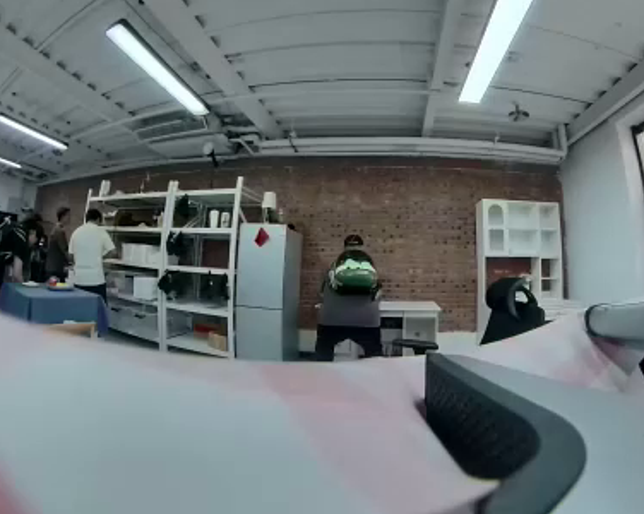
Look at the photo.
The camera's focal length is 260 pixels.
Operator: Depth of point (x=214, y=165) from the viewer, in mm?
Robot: 3157
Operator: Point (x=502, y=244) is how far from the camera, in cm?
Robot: 232.2
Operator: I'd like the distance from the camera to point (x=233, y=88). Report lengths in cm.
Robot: 227.0
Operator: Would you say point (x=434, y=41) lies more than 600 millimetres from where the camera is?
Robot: Yep.
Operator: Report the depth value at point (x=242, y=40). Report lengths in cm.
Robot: 177.6
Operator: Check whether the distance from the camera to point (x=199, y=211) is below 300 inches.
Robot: Yep.
